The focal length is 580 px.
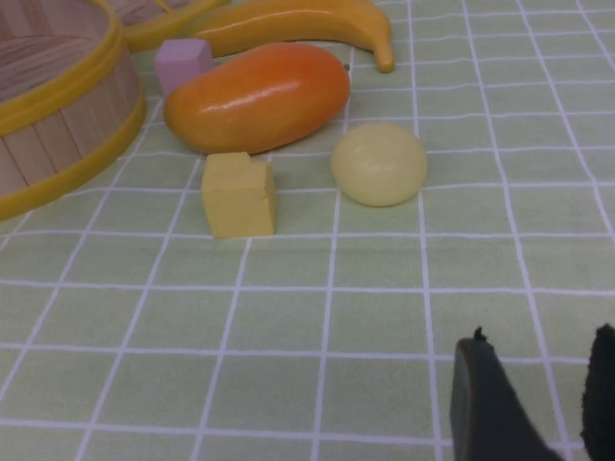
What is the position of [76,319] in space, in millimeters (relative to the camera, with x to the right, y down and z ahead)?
(-119, 46, 300)

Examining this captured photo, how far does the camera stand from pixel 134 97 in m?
0.426

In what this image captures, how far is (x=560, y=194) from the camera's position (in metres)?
0.328

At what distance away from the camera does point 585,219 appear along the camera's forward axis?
0.312 meters

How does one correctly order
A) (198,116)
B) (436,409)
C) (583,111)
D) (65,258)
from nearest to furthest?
(436,409) < (65,258) < (198,116) < (583,111)

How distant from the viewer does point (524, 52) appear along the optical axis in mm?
456

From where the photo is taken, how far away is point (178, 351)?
0.908 feet

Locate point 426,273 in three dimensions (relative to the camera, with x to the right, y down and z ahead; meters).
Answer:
(0.061, 0.022, 0.296)

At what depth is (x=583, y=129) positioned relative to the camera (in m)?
0.373

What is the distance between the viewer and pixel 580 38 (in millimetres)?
460

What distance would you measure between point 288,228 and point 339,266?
44mm

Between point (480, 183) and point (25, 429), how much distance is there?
0.880 feet

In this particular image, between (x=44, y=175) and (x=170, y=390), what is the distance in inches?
7.12

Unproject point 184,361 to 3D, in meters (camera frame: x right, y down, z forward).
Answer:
(-0.058, 0.061, 0.272)

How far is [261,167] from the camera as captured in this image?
0.321 metres

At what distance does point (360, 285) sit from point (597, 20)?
1.138 ft

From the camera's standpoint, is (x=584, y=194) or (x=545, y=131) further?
(x=545, y=131)

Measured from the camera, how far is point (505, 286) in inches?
11.16

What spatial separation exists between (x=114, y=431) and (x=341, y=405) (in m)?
0.098

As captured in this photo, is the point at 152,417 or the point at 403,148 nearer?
the point at 152,417

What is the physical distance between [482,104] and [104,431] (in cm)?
31.4

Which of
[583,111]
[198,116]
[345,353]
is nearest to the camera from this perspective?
[345,353]

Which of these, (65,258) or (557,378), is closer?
(557,378)
